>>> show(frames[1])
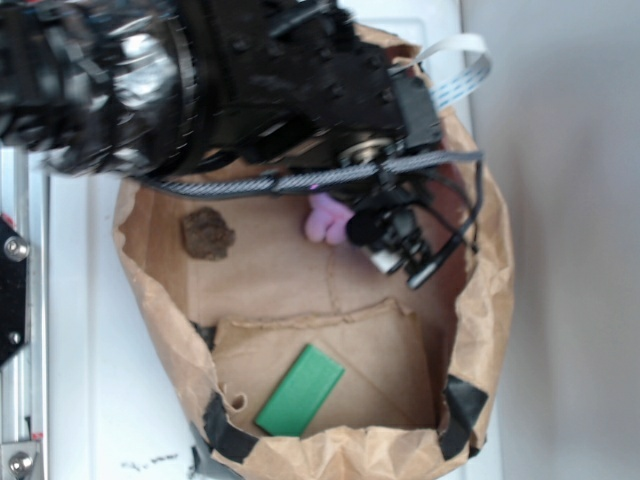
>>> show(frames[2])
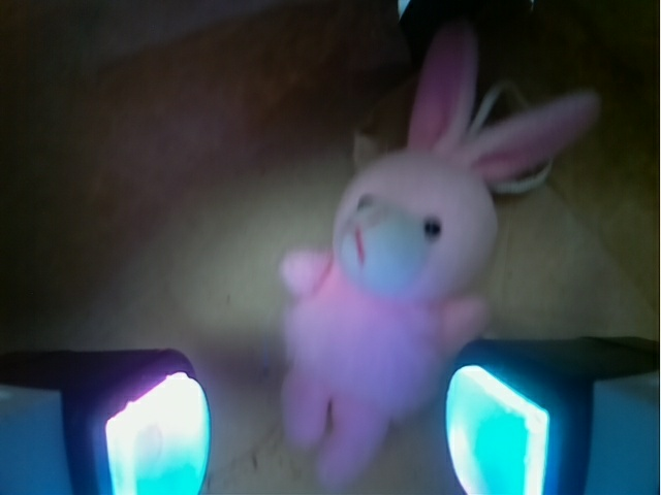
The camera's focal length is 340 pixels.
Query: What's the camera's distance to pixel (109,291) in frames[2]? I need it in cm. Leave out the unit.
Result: 10.7
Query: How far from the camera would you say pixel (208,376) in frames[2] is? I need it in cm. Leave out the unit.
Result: 10.3
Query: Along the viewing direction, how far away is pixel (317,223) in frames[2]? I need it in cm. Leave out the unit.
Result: 10.2
